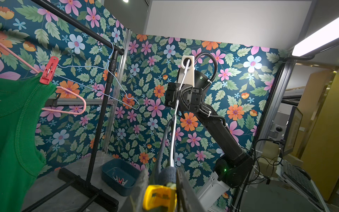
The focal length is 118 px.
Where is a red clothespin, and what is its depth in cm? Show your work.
Position in the image: (48, 70)
Endpoints: (44, 84), (55, 56)
Apparent size = √((55 - 44)² + (84 - 56)²) = 30 px
Actual size ≈ 5.7 cm
Distance from the camera = focal length · actual size / apparent size = 118 · 5.7 / 30 = 22.4 cm
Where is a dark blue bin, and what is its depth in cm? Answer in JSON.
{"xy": [119, 174], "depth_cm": 79.8}
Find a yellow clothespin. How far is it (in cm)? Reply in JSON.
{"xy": [159, 197], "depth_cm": 7.5}
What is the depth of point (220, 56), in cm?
70.0
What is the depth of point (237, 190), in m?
0.693
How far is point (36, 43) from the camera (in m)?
0.492
